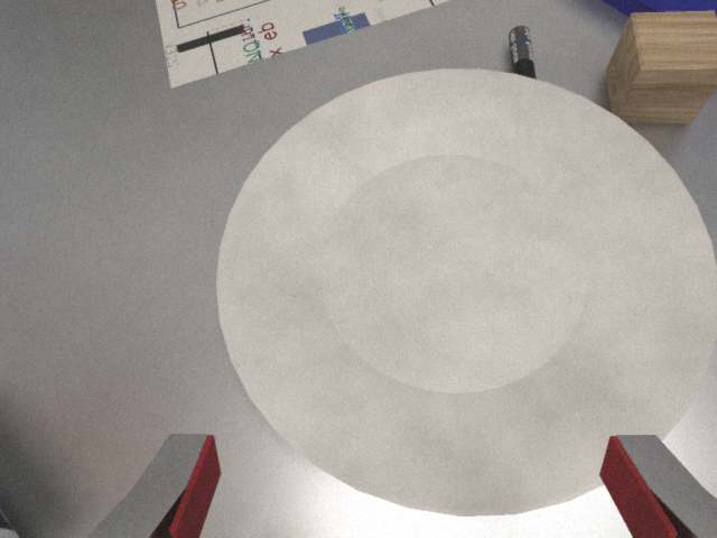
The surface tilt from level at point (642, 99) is 90°.
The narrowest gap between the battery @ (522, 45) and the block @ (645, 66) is 47 millimetres.
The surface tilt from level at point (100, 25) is 0°.
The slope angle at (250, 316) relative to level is 21°.
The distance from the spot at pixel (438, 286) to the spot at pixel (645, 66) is 167 millimetres.
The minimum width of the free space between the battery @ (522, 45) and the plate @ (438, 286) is 11 millimetres.
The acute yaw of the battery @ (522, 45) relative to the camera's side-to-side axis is 87°.
